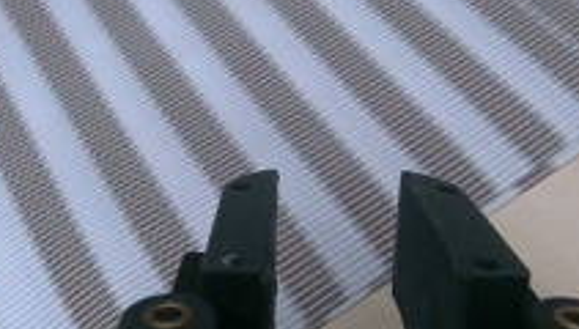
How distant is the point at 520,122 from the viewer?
158mm

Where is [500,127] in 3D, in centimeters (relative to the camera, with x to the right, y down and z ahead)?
(5.5, -1.0, 15.8)

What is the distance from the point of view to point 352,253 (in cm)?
14.5

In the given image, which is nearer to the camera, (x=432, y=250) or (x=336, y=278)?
(x=432, y=250)

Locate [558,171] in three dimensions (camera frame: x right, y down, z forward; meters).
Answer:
(0.068, 0.002, 0.151)

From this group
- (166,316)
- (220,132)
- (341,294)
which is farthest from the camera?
(220,132)

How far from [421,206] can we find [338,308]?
62mm

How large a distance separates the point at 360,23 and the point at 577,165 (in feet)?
0.233

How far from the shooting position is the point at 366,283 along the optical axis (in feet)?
0.465

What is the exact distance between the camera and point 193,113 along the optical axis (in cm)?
16.7

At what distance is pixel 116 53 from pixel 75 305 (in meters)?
0.076

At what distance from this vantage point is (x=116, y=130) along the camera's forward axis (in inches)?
6.56

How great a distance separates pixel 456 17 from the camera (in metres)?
0.175

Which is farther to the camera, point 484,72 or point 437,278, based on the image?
point 484,72

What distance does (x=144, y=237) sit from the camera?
0.498 feet

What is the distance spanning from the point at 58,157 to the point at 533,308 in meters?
0.135

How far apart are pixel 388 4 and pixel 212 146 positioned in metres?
0.068

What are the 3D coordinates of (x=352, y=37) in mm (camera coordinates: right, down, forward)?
(18, -37, 175)

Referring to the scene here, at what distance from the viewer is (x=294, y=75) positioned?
0.558 feet

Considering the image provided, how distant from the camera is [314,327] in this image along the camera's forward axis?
138 millimetres

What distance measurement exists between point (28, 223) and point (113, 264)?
0.090 feet

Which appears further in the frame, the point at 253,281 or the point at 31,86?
the point at 31,86

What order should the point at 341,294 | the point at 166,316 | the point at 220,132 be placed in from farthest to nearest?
the point at 220,132 → the point at 341,294 → the point at 166,316
